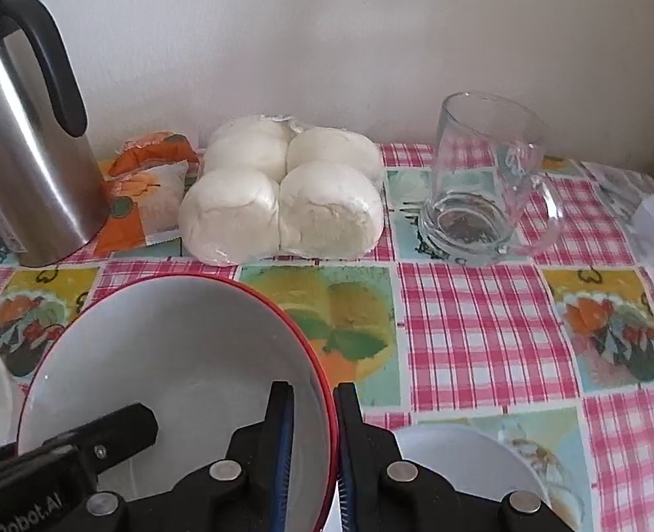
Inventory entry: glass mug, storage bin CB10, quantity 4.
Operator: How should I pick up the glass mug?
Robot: Gently, by its handle.
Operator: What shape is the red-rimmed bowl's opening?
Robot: It is round.
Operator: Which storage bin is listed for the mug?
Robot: Bin CB10
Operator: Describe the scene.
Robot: A table with a patterned cloth of pink checks and fruit pictures stands against a pale wall. On it are a steel jug, an orange packet, four white rounded items in clear wrap, a clear glass mug and some white dishes. A black gripper reaches in from the bottom.
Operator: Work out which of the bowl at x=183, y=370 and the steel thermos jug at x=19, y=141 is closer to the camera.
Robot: bowl
